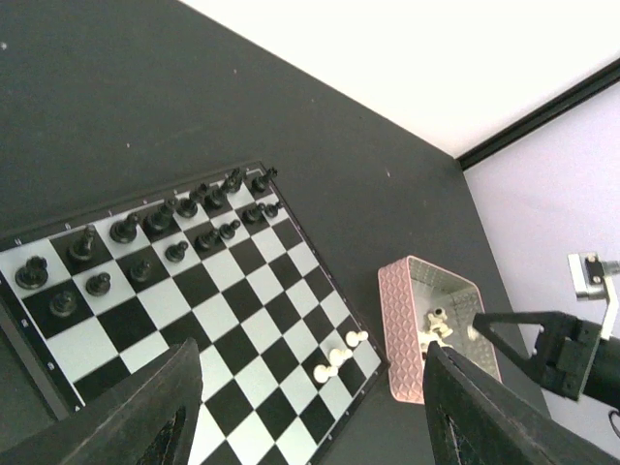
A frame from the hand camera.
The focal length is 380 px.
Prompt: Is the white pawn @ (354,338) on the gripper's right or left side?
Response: right

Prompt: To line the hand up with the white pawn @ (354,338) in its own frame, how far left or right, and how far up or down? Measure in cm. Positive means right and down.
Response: (4.1, 20.1)

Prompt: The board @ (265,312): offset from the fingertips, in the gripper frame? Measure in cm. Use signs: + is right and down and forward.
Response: (-4.6, 14.6, 21.5)

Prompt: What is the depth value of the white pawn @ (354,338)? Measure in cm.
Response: 40.1

